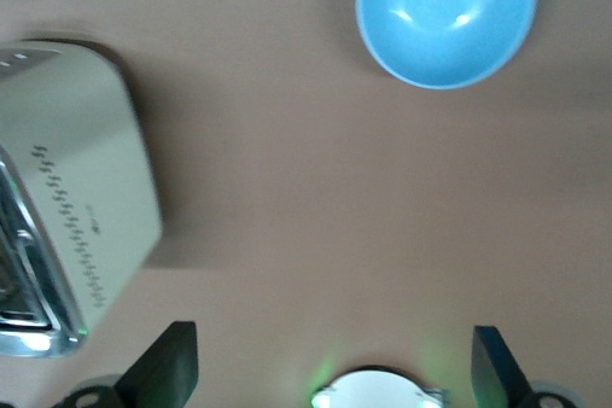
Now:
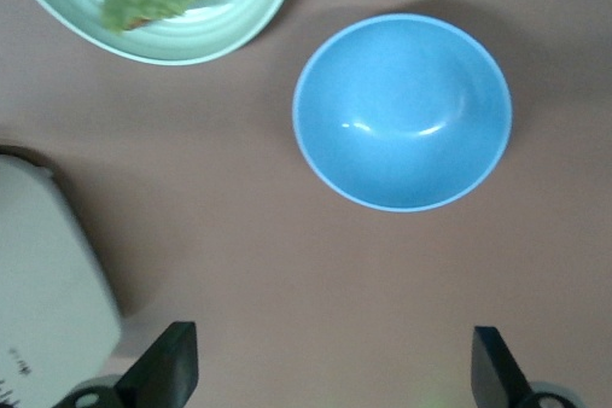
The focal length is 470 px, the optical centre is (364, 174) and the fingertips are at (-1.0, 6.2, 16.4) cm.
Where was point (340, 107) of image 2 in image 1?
out of view
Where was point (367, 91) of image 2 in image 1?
out of view
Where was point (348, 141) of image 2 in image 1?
[396, 27]
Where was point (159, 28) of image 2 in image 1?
out of view
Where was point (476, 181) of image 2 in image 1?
[499, 61]
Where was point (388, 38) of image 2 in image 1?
out of view
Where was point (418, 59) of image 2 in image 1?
out of view
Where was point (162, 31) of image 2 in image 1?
out of view
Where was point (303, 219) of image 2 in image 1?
[342, 114]
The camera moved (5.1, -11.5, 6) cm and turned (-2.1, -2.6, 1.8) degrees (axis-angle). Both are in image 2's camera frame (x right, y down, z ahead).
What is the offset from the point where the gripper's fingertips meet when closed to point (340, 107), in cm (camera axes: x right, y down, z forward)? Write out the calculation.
Match in image 1: out of view, so can't triangulate
Estimated depth ~ 32.1 cm
Right of the camera = (x - centre x) * depth / focal length = (340 - 364) * 32.1 / 470 = -1.6 cm
Down from the camera = (y - centre y) * depth / focal length = (107 - 174) * 32.1 / 470 = -4.6 cm
Offset = (right, down, depth) - fingertips = (-1.6, -4.6, 32.1) - (-1.0, 6.2, 16.4) = (-0.6, -10.8, 15.7) cm
If I closed now, would that point be between the fingertips? no
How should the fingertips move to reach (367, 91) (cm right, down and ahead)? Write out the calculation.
Match in image 1: out of view, so can't triangulate
Estimated depth ~ 32.1 cm
Right of the camera = (x - centre x) * depth / focal length = (367 - 364) * 32.1 / 470 = 0.2 cm
Down from the camera = (y - centre y) * depth / focal length = (91 - 174) * 32.1 / 470 = -5.7 cm
Offset = (right, down, depth) - fingertips = (0.2, -5.7, 32.1) - (-1.0, 6.2, 16.4) = (1.2, -11.9, 15.7) cm
If I closed now, would that point be between the fingertips? no
